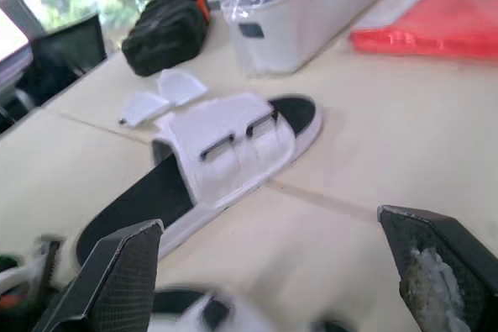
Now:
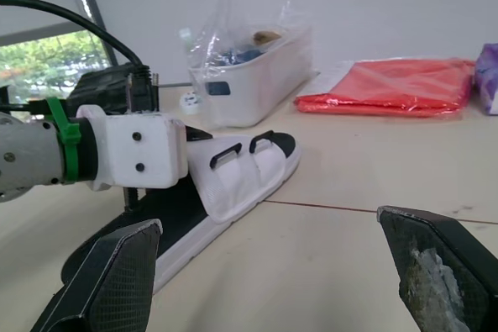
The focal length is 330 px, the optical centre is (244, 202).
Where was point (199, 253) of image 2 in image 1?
[181, 241]
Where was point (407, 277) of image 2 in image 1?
on the gripper
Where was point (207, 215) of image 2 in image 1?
[196, 200]
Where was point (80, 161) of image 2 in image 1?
moved
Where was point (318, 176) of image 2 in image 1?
[331, 154]
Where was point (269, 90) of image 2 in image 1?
[315, 25]
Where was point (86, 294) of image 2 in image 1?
on the gripper
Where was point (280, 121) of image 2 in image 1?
[325, 66]
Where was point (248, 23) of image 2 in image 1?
out of view
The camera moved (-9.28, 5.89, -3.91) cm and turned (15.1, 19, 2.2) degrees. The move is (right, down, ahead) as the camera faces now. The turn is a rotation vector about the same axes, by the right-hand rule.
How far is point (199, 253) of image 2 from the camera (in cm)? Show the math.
Match in image 1: (181, 241)
Lens distortion: small
Without the rotation = (181, 241) rotated by (-15.1, -19, -2.2) degrees = (48, 353)
Shift in x = 48 - 199 = -151 px
Pixels from centre = 48 - 244 = -196 px
Depth = (focal length * move right - pixels from centre * move ahead) / shift = (330 * (-9.28) - (-196) * (-3.91)) / (-151) = (-3062.4 - 766.36) / (-151) = -3828.76 / (-151) = 25.4 cm
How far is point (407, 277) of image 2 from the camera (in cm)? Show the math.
Match in image 1: it moves with the camera, so can't triangulate
Depth by eye ≈ 8.4 cm
